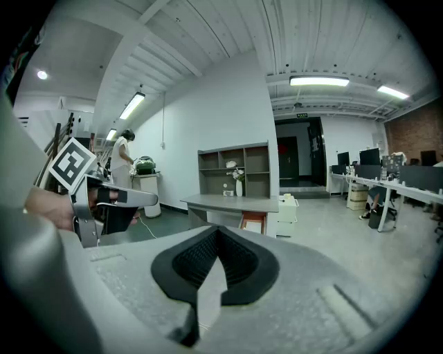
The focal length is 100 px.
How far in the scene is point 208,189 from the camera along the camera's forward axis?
4.813 ft

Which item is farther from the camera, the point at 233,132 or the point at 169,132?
the point at 169,132

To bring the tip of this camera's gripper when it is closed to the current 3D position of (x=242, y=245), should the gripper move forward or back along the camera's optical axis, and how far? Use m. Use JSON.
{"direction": "back", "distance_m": 0.039}

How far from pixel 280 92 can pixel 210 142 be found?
2238 mm

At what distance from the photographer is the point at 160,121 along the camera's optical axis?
1924 millimetres

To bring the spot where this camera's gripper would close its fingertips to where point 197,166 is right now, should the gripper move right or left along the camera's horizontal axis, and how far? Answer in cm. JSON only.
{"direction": "left", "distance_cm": 33.5}

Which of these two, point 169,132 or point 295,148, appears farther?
point 295,148

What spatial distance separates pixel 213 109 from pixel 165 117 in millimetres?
1182

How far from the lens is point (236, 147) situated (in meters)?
1.123

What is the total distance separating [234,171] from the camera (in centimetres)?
116.2

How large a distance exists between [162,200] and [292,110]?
13.735 ft

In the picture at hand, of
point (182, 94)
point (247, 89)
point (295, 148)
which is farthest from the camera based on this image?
point (295, 148)

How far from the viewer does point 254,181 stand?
1.161 meters

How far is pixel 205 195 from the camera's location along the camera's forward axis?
130.4 cm

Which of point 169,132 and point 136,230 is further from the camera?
point 169,132

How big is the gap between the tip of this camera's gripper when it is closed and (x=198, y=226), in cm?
135.5

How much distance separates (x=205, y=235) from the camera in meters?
0.087

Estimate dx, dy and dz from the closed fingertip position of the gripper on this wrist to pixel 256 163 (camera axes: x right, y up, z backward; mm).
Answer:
(414, 200, -1026)

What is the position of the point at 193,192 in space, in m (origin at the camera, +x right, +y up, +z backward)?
(-0.413, -0.248, -1.597)

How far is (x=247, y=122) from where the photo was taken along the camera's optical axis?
3.745 feet

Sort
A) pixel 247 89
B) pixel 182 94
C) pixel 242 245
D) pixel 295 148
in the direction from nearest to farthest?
1. pixel 242 245
2. pixel 247 89
3. pixel 182 94
4. pixel 295 148

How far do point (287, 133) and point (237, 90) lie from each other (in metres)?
3.440

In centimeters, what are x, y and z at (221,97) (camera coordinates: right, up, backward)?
(1.6, 108.6, -126.0)

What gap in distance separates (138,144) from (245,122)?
2.920 m

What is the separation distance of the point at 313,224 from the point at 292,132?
11.467 ft

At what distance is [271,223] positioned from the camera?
1.081 metres

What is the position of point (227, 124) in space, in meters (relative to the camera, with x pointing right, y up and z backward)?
(0.094, 0.663, -1.256)
